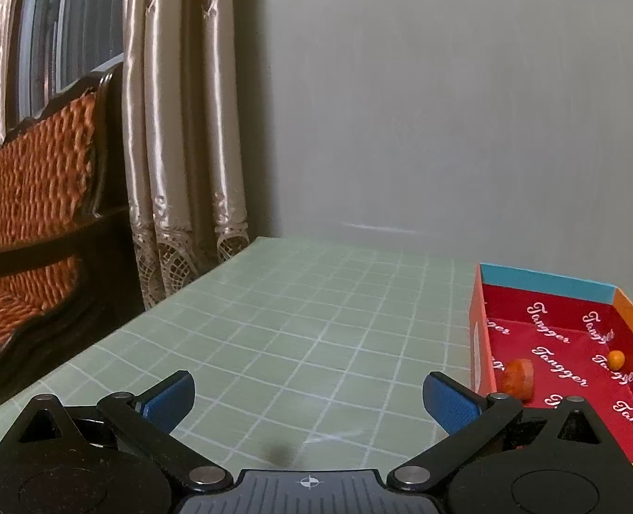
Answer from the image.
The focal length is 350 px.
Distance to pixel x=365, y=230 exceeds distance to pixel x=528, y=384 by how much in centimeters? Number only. 39.3
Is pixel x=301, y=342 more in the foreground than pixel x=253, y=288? Yes.
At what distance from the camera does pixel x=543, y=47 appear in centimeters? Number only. 37.2
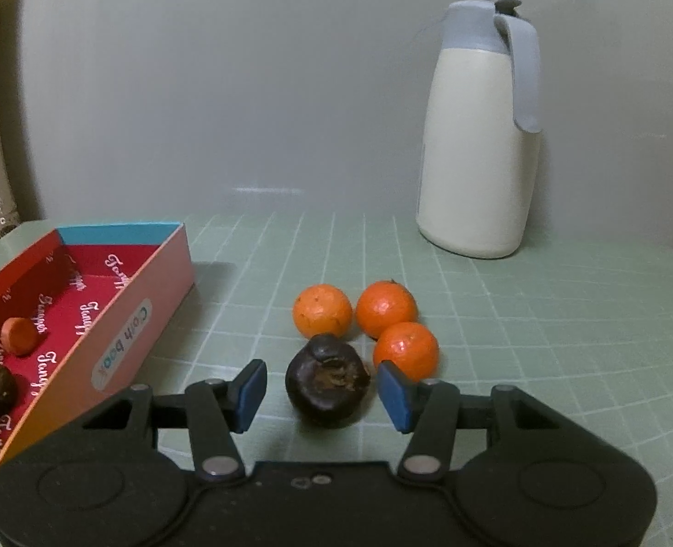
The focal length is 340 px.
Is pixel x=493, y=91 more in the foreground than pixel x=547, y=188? Yes.
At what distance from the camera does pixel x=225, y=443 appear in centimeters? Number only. 6.2
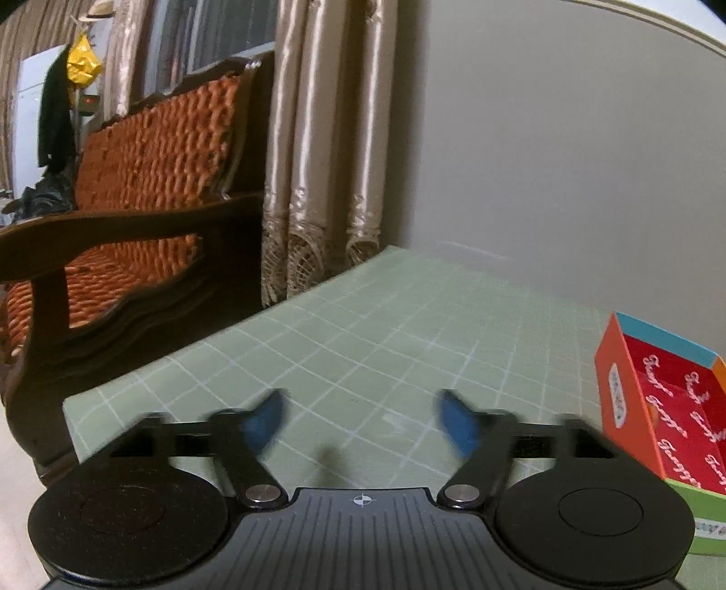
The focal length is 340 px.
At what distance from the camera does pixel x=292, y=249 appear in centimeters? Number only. 55.6
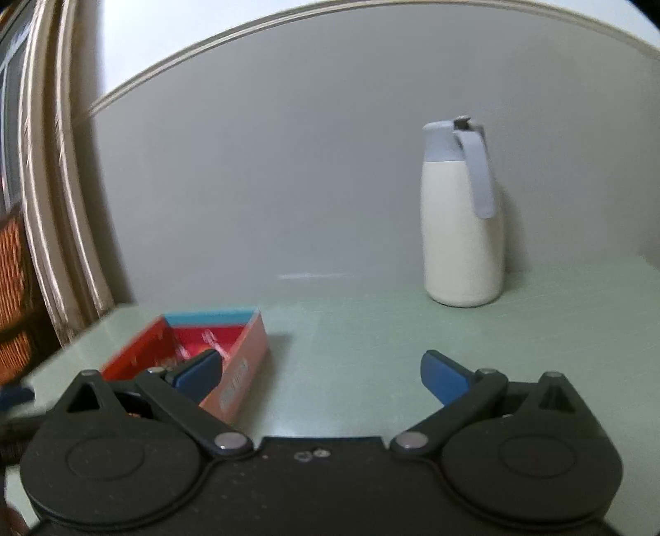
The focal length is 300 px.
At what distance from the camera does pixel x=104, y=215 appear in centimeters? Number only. 64.5
